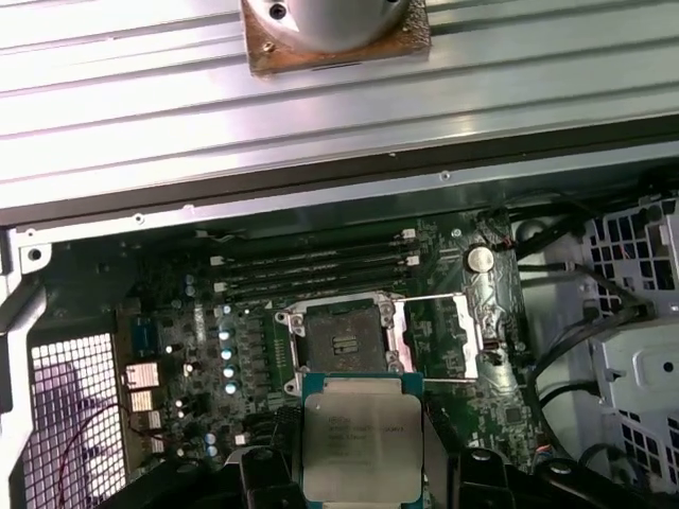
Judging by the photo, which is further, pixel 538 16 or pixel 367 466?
pixel 538 16

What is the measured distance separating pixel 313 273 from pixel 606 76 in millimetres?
302

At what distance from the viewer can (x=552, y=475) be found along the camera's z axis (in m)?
0.103

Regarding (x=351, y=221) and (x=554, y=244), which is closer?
(x=351, y=221)

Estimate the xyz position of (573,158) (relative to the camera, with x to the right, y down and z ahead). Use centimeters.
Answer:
(10.4, -4.4, 18.4)

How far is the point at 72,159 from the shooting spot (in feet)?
1.178

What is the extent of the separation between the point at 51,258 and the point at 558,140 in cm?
23.5

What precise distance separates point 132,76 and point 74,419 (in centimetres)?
27.8

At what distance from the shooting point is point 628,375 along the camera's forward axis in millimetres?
244

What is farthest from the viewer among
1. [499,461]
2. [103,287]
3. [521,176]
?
[103,287]

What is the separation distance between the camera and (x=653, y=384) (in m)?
0.243

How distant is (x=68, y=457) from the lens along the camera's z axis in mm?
237

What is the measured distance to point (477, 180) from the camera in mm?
185

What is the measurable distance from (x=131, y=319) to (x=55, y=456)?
0.111m

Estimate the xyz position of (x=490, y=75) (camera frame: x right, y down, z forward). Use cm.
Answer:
(13.2, -15.8, 36.1)

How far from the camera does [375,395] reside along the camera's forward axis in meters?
0.151

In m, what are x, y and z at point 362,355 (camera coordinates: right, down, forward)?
(0.019, 0.075, 0.325)

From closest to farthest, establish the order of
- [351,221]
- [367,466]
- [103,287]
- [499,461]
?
1. [499,461]
2. [367,466]
3. [103,287]
4. [351,221]

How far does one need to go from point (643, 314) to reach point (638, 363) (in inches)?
1.55

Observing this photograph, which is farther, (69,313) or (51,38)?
(51,38)

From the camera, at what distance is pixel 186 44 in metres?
0.362

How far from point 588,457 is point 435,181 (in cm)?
26.0

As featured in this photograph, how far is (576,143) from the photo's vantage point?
184mm
